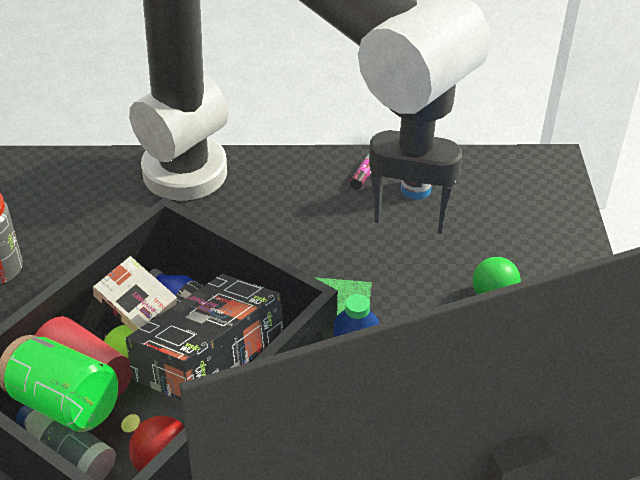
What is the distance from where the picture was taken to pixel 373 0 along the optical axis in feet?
3.726

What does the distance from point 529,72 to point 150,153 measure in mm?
1738

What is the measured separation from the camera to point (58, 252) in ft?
5.007

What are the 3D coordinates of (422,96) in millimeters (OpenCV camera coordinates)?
(111, -156, 1112)

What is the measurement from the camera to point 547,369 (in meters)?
0.889

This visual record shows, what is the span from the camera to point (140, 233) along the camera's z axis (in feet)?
4.600

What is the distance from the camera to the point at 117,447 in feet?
4.178

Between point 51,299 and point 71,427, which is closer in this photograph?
point 71,427

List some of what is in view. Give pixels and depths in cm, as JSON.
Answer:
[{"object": "jar", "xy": [58, 382], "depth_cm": 114.8}]

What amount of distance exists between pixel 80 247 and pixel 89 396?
42.2 cm

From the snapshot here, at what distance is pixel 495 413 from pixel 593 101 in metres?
1.608

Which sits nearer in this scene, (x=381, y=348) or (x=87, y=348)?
(x=381, y=348)

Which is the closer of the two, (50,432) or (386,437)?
(386,437)

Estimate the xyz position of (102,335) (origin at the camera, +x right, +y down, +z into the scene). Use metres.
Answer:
(-0.299, 0.131, 1.405)

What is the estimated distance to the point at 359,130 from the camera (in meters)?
2.825

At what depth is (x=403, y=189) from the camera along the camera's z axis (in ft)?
5.321

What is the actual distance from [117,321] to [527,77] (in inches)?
75.55

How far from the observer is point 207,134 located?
1.574 m
